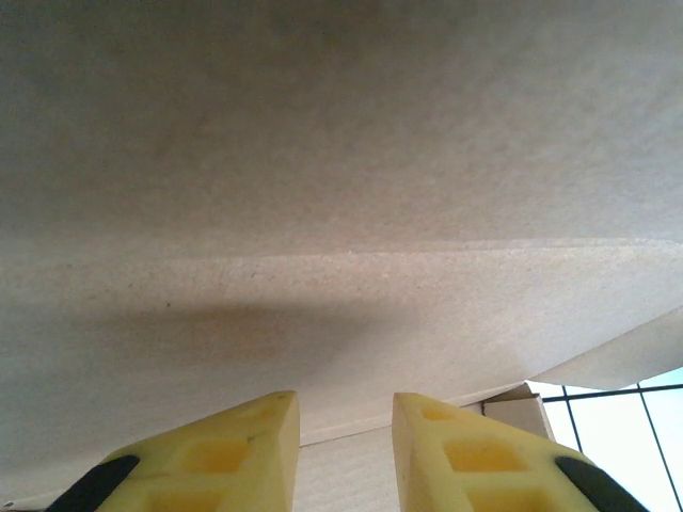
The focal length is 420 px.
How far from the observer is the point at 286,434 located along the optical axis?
7.7 cm

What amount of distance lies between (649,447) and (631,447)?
0.02 meters

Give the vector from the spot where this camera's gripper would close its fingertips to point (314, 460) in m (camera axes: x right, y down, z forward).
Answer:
(-0.016, 0.085, 0.154)

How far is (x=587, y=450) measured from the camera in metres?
0.34

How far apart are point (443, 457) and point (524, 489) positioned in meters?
0.01

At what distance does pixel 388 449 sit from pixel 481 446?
0.22 m

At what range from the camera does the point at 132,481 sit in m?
0.06

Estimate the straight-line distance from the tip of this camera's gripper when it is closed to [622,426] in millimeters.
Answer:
380

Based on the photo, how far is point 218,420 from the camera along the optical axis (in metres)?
0.08

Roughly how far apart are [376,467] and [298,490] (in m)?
0.05

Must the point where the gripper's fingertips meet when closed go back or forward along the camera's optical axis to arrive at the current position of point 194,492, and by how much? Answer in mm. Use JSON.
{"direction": "back", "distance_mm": 35}

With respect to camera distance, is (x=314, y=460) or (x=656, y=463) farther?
(x=656, y=463)

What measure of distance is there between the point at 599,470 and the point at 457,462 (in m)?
0.02

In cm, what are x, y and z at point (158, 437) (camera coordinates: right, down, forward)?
(-3.0, 3.0, 7.0)

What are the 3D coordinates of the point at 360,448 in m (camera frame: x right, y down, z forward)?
(0.013, 0.118, 0.262)

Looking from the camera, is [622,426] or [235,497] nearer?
[235,497]

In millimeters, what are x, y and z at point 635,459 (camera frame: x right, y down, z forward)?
(250, 170, 354)

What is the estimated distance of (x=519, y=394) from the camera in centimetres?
29.7

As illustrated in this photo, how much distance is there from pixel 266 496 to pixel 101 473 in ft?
0.08

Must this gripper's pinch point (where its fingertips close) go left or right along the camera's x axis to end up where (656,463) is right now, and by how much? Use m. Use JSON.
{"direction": "right", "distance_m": 0.273}

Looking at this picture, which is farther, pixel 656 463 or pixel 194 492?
pixel 656 463

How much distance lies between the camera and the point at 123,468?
0.06 meters

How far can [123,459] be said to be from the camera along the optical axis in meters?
0.06

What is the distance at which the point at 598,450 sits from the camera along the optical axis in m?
0.34

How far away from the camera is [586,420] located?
0.35 m

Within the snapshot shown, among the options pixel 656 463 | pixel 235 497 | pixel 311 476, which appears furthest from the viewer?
pixel 656 463

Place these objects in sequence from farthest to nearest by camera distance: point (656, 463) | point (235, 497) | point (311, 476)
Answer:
point (656, 463)
point (311, 476)
point (235, 497)
